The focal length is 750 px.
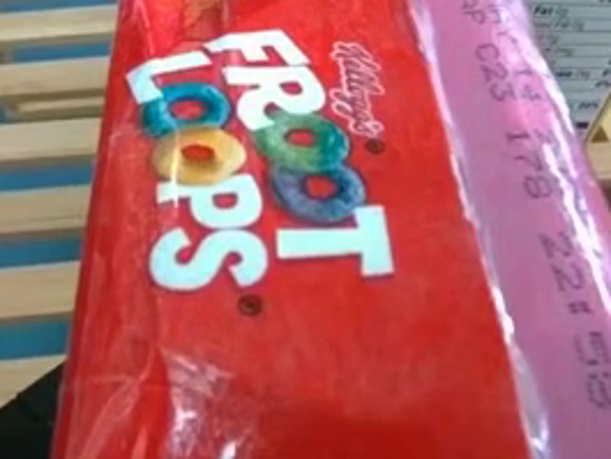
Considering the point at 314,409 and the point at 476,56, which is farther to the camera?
the point at 476,56

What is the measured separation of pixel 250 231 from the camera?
6.3 cm

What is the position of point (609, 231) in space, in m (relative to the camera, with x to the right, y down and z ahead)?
(0.026, 0.000, 0.066)

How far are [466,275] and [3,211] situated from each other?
175 millimetres

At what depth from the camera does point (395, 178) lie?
0.220ft

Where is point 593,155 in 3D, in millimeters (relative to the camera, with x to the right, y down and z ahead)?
(88, -23, 235)

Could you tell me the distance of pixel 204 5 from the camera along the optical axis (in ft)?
0.265

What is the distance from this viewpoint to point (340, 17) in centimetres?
8.0

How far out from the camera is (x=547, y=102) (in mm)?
74

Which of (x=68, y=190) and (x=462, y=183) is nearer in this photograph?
(x=462, y=183)

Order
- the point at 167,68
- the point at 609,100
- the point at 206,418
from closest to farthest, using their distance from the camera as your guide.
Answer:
the point at 206,418
the point at 167,68
the point at 609,100

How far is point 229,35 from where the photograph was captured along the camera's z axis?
3.06 inches

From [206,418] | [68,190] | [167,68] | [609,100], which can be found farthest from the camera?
[68,190]

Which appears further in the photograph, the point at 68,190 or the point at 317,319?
the point at 68,190

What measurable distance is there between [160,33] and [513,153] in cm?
3.8

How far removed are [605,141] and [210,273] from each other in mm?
207

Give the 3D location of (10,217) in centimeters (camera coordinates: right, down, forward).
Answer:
(-8.3, -0.3, 20.5)

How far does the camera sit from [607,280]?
0.062 meters

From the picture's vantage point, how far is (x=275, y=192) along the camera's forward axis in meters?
0.066

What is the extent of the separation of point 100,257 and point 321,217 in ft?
0.063

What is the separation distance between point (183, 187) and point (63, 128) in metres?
0.174

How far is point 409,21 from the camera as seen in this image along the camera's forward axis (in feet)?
0.262
